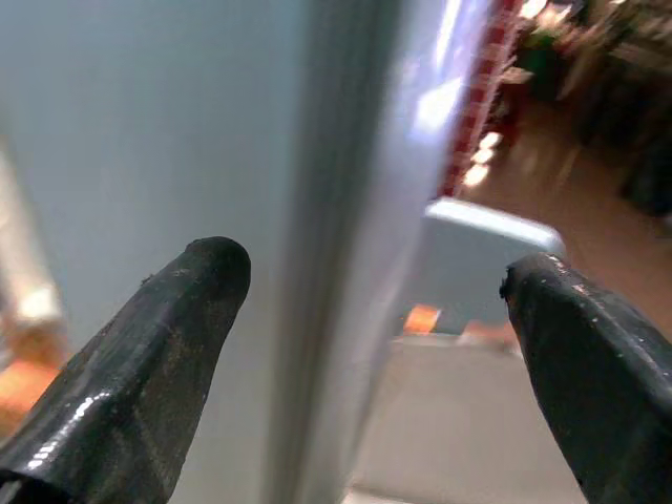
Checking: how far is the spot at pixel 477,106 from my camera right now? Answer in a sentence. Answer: The camera depth at the spot at pixel 477,106 is 73.5 centimeters.
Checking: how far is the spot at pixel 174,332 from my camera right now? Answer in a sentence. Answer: The camera depth at the spot at pixel 174,332 is 6.4 centimeters.
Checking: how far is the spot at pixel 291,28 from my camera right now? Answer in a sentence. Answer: The camera depth at the spot at pixel 291,28 is 9.1 centimeters.
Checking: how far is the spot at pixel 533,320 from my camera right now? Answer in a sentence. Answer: The camera depth at the spot at pixel 533,320 is 8.7 centimeters.
